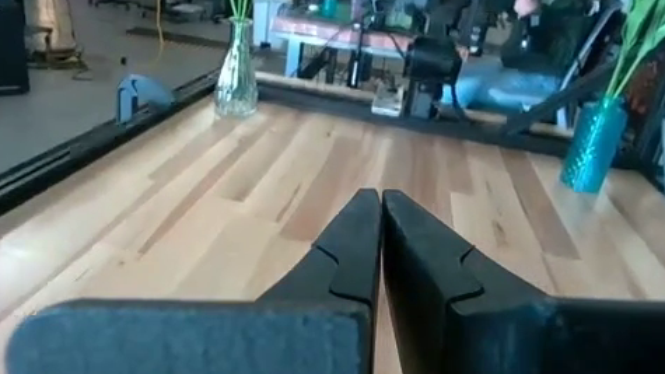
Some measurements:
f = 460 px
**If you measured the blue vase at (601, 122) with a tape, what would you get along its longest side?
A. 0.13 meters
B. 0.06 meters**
A. 0.13 meters

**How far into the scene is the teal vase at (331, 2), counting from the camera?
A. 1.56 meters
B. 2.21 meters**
B. 2.21 meters

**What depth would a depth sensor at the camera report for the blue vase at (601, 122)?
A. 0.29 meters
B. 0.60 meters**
B. 0.60 meters

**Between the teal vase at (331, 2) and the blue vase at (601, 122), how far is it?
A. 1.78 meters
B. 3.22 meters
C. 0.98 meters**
A. 1.78 meters

